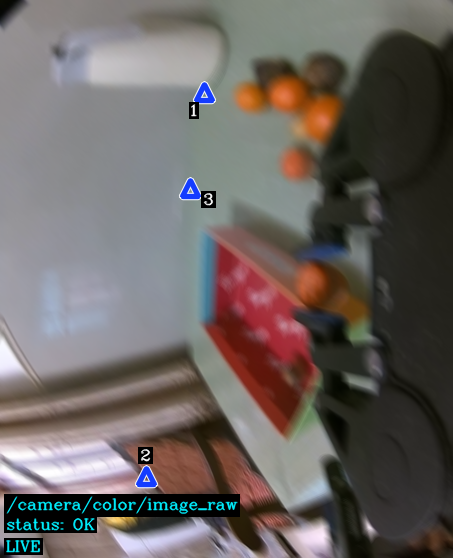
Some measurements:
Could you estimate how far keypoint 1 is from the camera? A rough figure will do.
0.38 m.
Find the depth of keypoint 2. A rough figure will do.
1.21 m.
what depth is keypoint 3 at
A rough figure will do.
0.52 m.
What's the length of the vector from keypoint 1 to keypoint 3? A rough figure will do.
0.21 m.
